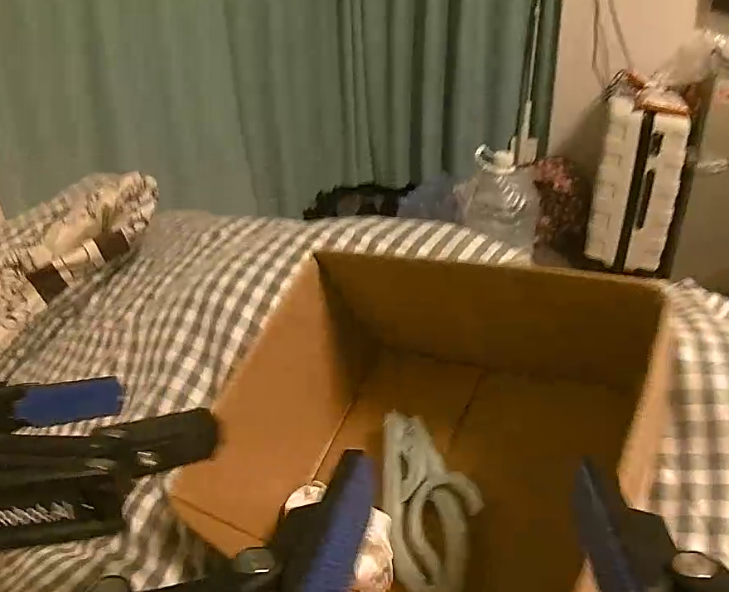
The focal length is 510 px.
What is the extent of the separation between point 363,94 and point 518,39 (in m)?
0.682

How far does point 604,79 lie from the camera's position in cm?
161.7

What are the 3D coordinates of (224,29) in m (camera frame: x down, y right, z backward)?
(-0.781, -0.451, -1.334)

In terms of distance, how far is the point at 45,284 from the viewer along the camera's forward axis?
498mm

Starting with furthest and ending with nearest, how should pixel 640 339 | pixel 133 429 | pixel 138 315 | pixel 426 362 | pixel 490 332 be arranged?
pixel 138 315 > pixel 426 362 > pixel 490 332 > pixel 640 339 > pixel 133 429

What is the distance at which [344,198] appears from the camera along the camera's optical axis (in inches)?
83.98

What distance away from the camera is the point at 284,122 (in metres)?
1.787

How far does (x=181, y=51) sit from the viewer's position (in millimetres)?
1214

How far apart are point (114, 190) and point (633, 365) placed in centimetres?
56.2

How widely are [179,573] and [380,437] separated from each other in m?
0.162

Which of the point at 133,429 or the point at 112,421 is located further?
the point at 112,421

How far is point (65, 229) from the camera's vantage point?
1.792 ft

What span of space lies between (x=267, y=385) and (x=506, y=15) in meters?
1.896

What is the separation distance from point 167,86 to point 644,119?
4.400 feet

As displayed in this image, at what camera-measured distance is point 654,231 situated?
1446 millimetres

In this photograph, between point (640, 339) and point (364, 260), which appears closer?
point (640, 339)

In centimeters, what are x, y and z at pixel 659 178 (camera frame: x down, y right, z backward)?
(-37.8, 87.8, -134.1)

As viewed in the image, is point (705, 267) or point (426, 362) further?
point (705, 267)

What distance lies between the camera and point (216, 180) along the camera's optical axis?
1.496 metres

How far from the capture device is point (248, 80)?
1530mm

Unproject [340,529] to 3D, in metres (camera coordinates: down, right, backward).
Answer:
(0.046, -0.006, -0.095)

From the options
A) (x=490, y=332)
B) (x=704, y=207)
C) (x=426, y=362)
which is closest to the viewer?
(x=490, y=332)

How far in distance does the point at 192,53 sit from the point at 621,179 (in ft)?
4.341
